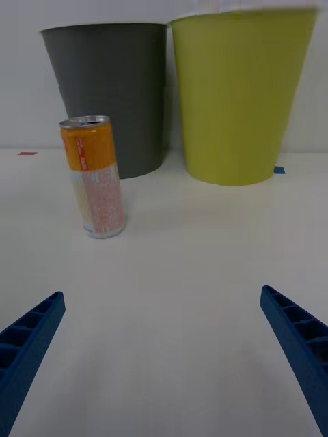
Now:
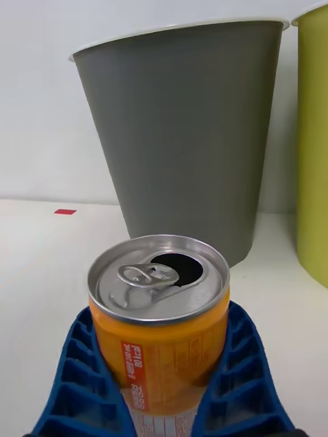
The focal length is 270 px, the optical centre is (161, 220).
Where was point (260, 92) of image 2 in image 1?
[153, 63]
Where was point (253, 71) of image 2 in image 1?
[146, 50]
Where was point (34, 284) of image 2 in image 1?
[13, 188]
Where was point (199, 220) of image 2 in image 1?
[122, 139]
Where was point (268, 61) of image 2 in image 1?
[156, 45]
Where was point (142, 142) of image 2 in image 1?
[86, 87]
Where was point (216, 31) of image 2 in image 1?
[123, 27]
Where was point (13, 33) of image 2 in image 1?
out of view
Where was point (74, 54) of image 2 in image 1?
[41, 31]
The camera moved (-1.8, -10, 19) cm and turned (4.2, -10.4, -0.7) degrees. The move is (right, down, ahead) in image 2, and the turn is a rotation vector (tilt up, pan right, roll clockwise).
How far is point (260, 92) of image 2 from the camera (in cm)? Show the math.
Same point in image 1: (153, 63)
Lens distortion: small
With the camera's turn undone = (153, 63) rotated by (-4.2, 10.4, 0.7) degrees = (203, 87)
Shift in x = 203 − 260 = -57 px
Pixels from centre = 203 − 161 = 42 px
Depth = (focal length × move right − pixels from centre × move ahead) / shift = (270 × (-1.8) − 42 × 19) / (-57) = (-486 − 798) / (-57) = -1284 / (-57) = 22.5 cm
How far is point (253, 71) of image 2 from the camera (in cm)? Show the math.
Same point in image 1: (146, 50)
Lens distortion: small
With the camera's turn undone = (146, 50) rotated by (-4.2, 10.4, 0.7) degrees = (197, 76)
Shift in x = 197 − 253 = -56 px
Pixels from centre = 197 − 161 = 36 px
Depth = (focal length × move right − pixels from centre × move ahead) / shift = (270 × (-1.8) − 36 × 19) / (-56) = (-486 − 684) / (-56) = -1170 / (-56) = 20.9 cm
